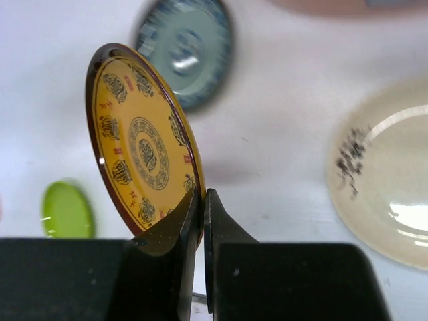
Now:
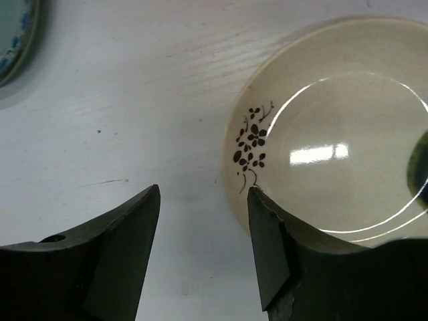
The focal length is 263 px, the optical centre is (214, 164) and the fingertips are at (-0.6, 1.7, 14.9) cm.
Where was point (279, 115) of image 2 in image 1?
[375, 136]
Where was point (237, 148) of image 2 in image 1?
[339, 156]
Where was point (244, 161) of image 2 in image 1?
[344, 166]
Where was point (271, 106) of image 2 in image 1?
[369, 128]
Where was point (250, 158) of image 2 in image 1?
[349, 165]
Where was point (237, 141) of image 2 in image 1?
[340, 150]
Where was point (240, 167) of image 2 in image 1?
[340, 170]
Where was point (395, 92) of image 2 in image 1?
out of view
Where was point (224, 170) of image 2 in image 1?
[328, 170]
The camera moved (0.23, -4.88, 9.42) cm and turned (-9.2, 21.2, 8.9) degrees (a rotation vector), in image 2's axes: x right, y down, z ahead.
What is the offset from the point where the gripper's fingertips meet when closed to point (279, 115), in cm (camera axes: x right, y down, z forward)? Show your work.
In image 1: (375, 136)
Lens distortion: small
With the camera's turn undone = (375, 136) rotated by (9.2, -21.2, -8.9) degrees = (257, 83)
Parallax in y = 83 - 115 = -32 px
Pixels from centre = 83 - 164 = -81 px
Depth = (focal length * move down - pixels from centre * move ahead) / parallax = (263 * (-4.88) - (-81) * 9.42) / (-32) = (-1283.44 - (-763.02)) / (-32) = -520.42 / (-32) = 16.3 cm
Right of the camera = (x - centre x) * depth / focal length = (279 - 214) * 16.3 / 263 = 4.0 cm
Down from the camera = (y - centre y) * depth / focal length = (115 - 164) * 16.3 / 263 = -3.0 cm
From the fingertips = (right, down, depth) - fingertips = (4.0, -3.0, 16.3) - (-0.6, 1.7, 14.9) = (4.6, -4.7, 1.4) cm
Between the fingers? no
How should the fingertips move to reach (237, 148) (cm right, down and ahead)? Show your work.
In image 1: (339, 156)
Lens distortion: small
With the camera's turn undone = (339, 156) rotated by (9.2, -21.2, -8.9) degrees = (229, 105)
Parallax in y = 105 - 148 = -43 px
Pixels from centre = 105 - 164 = -59 px
Depth = (focal length * move down - pixels from centre * move ahead) / parallax = (263 * (-4.88) - (-59) * 9.42) / (-43) = (-1283.44 - (-555.78)) / (-43) = -727.66 / (-43) = 16.9 cm
Right of the camera = (x - centre x) * depth / focal length = (237 - 214) * 16.9 / 263 = 1.5 cm
Down from the camera = (y - centre y) * depth / focal length = (148 - 164) * 16.9 / 263 = -1.0 cm
From the fingertips = (right, down, depth) - fingertips = (1.5, -1.0, 16.9) - (-0.6, 1.7, 14.9) = (2.1, -2.7, 2.0) cm
Between the fingers? no
